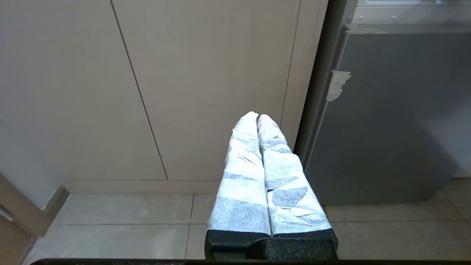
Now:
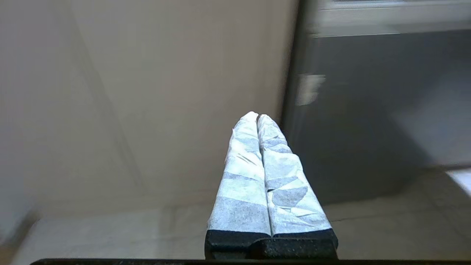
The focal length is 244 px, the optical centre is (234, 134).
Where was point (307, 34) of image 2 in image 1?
[336, 31]
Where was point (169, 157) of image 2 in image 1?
[192, 146]
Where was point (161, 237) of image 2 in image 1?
[180, 222]
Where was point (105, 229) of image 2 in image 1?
[129, 209]
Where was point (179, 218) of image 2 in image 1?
[198, 206]
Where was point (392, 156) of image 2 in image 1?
[417, 160]
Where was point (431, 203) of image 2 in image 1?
[457, 213]
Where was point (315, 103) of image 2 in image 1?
[340, 101]
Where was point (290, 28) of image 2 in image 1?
[320, 25]
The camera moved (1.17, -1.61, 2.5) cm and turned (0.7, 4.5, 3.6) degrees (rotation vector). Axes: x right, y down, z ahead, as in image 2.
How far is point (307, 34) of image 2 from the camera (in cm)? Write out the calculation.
In image 1: (336, 31)
Lens distortion: small
With the camera's turn undone = (336, 31) rotated by (-0.7, -4.5, -3.6) degrees = (307, 32)
Parallax in y = 32 - 34 = -2 px, too small to triangulate
Estimated depth ≈ 60.1 cm
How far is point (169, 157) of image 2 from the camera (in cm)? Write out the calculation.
In image 1: (192, 146)
Lens distortion: small
With the camera's turn undone = (192, 146) rotated by (-0.7, -4.5, -3.6) degrees = (173, 152)
Parallax in y = 152 - 157 = -5 px, too small to triangulate
Estimated depth ≈ 89.2 cm
